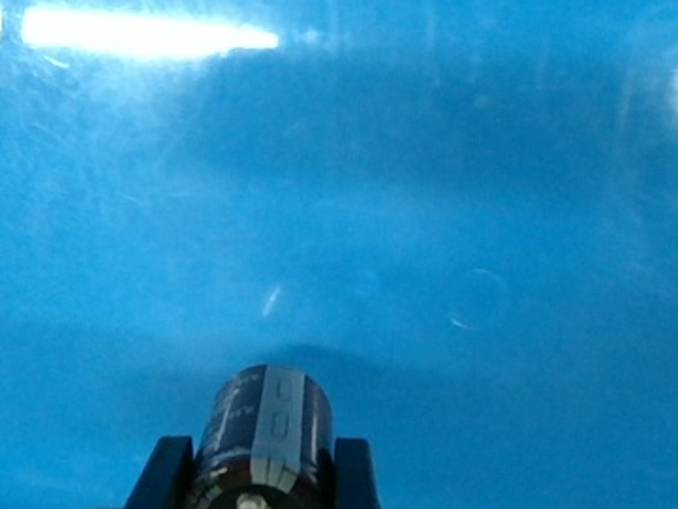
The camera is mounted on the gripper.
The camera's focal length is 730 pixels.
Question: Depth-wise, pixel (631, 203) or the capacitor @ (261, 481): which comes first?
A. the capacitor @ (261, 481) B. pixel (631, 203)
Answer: A. the capacitor @ (261, 481)

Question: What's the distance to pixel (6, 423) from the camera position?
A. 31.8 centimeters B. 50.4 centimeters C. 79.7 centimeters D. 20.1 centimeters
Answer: D. 20.1 centimeters

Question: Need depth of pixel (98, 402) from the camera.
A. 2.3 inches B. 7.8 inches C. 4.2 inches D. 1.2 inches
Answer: B. 7.8 inches

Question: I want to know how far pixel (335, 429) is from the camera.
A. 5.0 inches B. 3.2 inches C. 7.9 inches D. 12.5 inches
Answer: C. 7.9 inches

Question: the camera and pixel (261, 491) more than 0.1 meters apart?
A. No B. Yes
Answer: B. Yes

